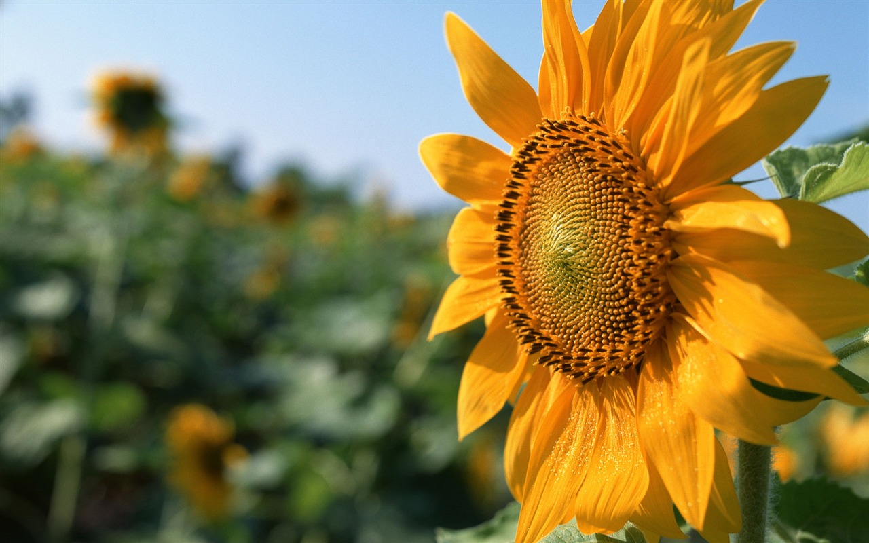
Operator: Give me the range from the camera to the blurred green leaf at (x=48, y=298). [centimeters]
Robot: about 206.3 cm
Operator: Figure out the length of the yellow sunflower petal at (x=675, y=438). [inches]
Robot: about 3.3 in
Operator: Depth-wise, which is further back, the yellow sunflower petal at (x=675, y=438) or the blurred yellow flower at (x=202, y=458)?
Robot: the blurred yellow flower
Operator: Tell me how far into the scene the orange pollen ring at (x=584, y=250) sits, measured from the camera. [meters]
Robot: about 0.589 m
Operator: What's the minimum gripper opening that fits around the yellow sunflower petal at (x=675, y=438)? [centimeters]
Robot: about 3.3 cm
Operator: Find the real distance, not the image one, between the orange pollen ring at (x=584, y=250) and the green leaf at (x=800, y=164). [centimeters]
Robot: about 12.6 cm
